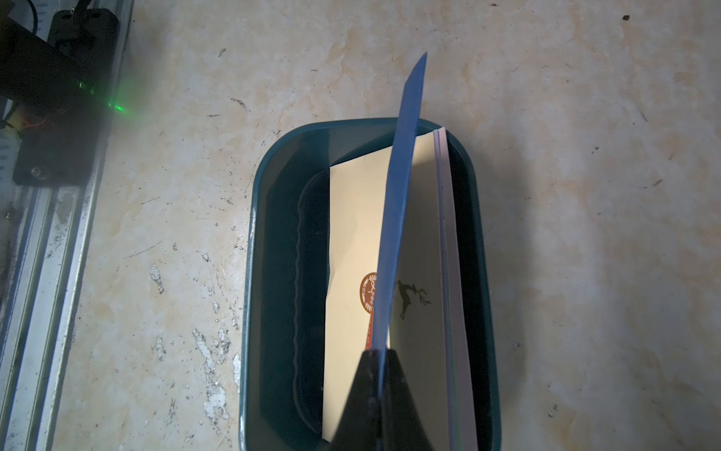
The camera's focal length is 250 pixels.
In this image, the depth of the spot at (438, 173) is roughly 16.0 cm.
Looking through the camera, the spot at (150, 50) is about 29.4 cm away.
In this photo, of the spot at (204, 15) and the spot at (338, 182), the more distant one is the spot at (204, 15).
Taking depth into account, the spot at (338, 182) and the spot at (634, 376) are 29.3 cm apart.
